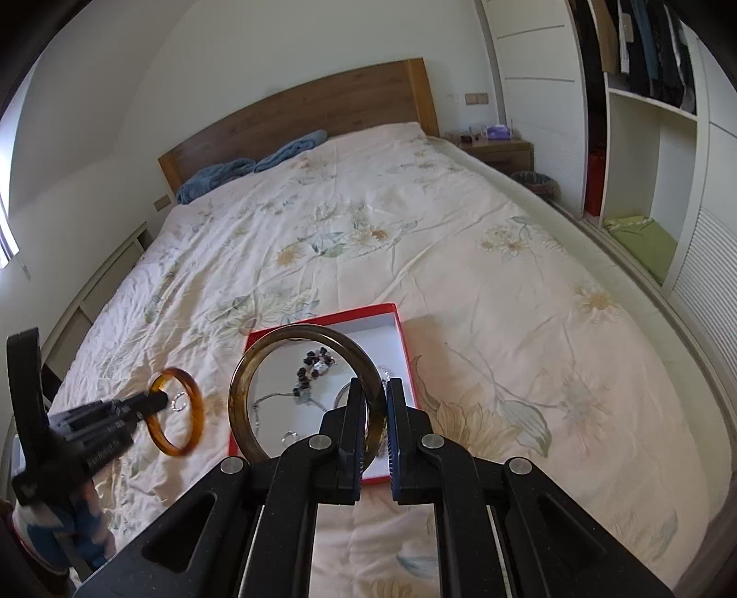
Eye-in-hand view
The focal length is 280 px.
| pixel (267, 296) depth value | 495 mm |
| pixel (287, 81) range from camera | 1238 mm |
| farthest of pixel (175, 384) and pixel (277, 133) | pixel (277, 133) |
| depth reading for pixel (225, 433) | 315 mm |
